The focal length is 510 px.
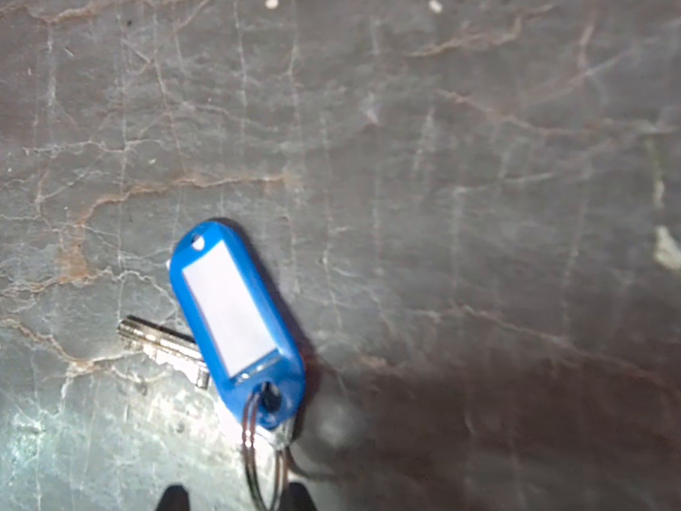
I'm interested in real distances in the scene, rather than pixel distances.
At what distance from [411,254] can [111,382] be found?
0.281 feet

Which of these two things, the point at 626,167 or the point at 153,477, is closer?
the point at 626,167

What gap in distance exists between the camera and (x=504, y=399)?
0.369ft

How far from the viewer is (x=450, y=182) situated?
115 mm

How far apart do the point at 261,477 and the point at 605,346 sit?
0.248ft

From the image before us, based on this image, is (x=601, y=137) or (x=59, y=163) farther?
(x=59, y=163)

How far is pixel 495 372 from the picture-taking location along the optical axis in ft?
0.37

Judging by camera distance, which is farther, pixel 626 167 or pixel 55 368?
pixel 55 368

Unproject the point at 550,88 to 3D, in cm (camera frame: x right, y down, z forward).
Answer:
(4.0, -3.1, 11.1)

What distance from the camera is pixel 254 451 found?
4.71 inches

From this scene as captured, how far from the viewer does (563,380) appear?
0.11 m

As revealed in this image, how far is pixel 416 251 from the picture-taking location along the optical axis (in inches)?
4.57

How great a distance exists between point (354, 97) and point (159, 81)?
0.177ft

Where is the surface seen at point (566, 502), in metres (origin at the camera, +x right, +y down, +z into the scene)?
(0.040, 0.042, 0.110)

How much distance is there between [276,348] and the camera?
0.12 metres

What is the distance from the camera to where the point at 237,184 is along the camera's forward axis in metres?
0.13

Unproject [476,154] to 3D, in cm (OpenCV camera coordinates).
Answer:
(2.7, -2.0, 11.4)

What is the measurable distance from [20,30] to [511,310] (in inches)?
6.16

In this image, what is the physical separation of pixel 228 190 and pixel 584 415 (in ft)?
0.28

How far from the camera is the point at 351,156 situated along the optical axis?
0.12 meters

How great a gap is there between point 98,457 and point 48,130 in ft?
0.30
